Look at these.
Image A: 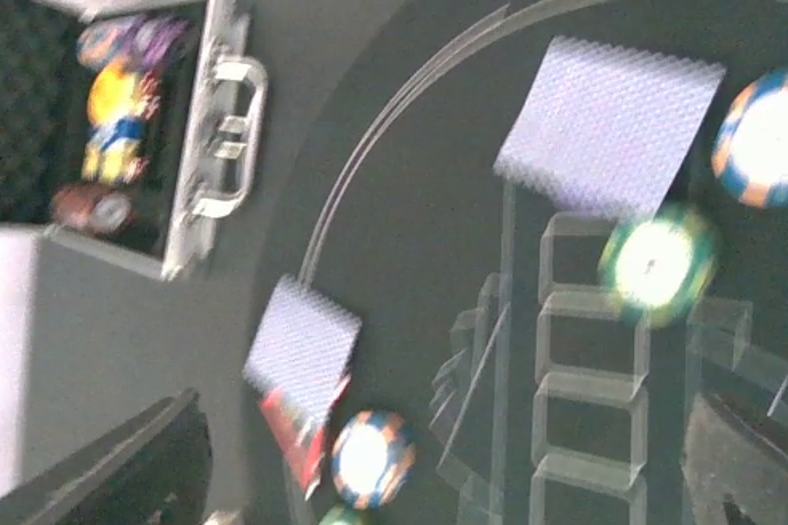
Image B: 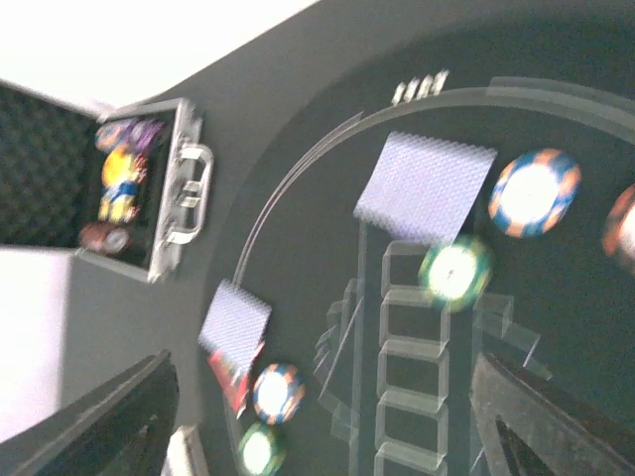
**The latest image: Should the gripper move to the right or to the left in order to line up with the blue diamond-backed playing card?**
Right.

